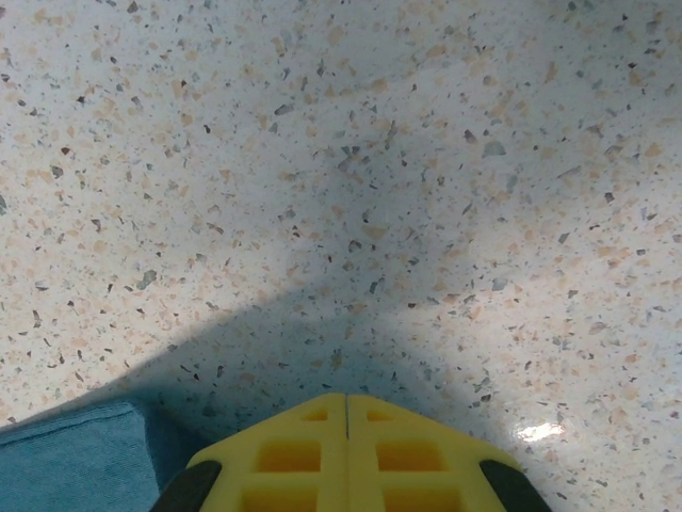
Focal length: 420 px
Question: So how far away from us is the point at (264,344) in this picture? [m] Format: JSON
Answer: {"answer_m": 0.120}

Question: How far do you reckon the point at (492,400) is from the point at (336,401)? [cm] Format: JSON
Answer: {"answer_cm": 5.7}

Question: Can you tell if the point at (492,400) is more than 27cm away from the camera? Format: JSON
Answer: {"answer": false}

